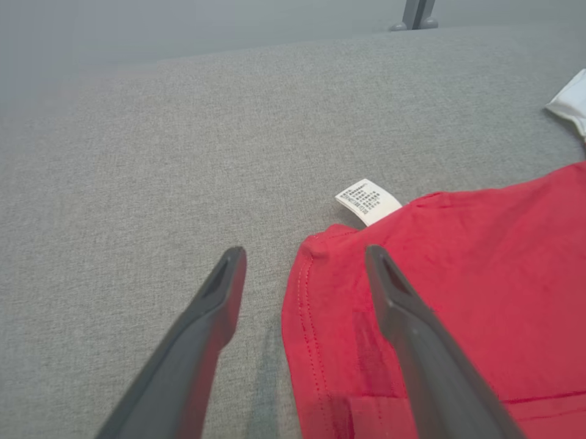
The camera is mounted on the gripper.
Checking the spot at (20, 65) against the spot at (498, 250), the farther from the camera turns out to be the spot at (20, 65).
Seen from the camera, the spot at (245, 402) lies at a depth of 0.15 m.
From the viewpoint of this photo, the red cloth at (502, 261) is 0.17 m away.
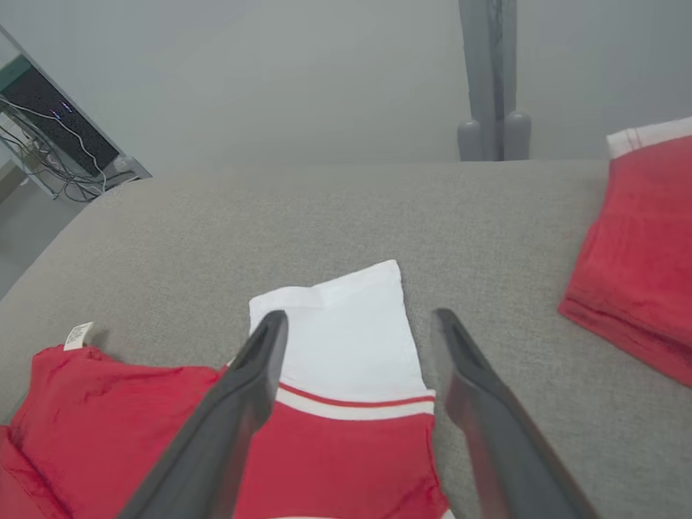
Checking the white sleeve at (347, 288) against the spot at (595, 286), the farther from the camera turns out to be the white sleeve at (347, 288).
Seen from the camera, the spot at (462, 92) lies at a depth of 0.54 m.
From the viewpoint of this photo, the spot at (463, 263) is 0.26 m away.
